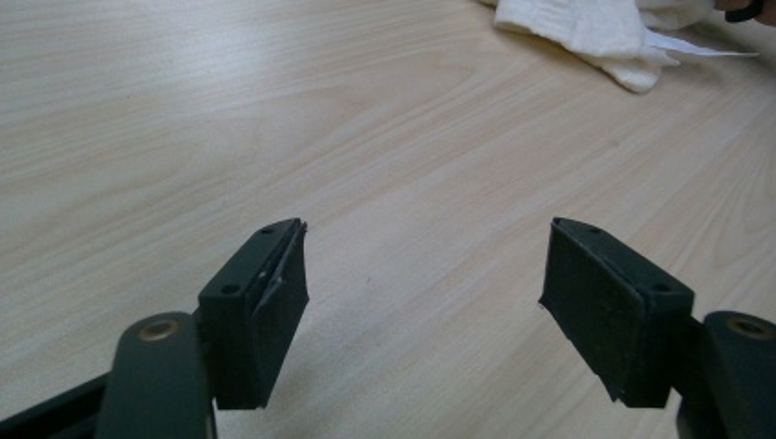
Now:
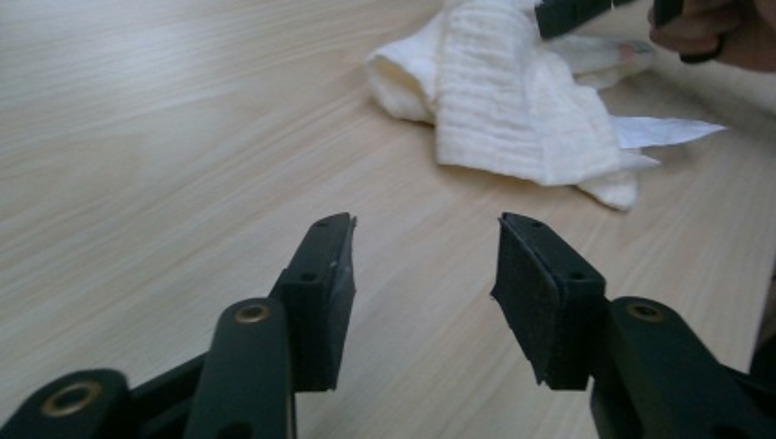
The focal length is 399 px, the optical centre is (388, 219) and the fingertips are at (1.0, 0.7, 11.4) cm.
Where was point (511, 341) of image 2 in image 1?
[572, 351]
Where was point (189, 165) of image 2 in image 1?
[300, 150]
